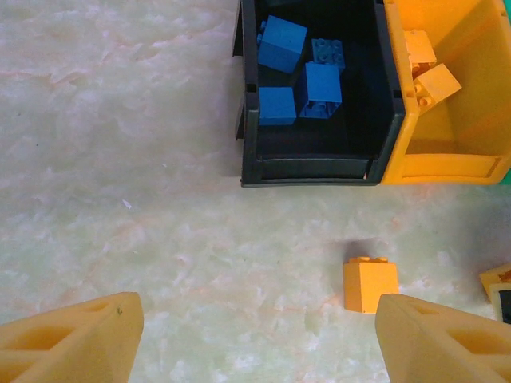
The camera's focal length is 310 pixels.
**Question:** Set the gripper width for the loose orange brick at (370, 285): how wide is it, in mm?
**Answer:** 43 mm

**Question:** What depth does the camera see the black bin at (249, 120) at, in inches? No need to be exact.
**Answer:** 9 in

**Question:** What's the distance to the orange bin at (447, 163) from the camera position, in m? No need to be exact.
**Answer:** 0.27 m

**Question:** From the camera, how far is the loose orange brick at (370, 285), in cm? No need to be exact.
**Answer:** 24 cm

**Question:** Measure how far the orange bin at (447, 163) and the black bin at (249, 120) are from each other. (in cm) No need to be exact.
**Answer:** 18 cm

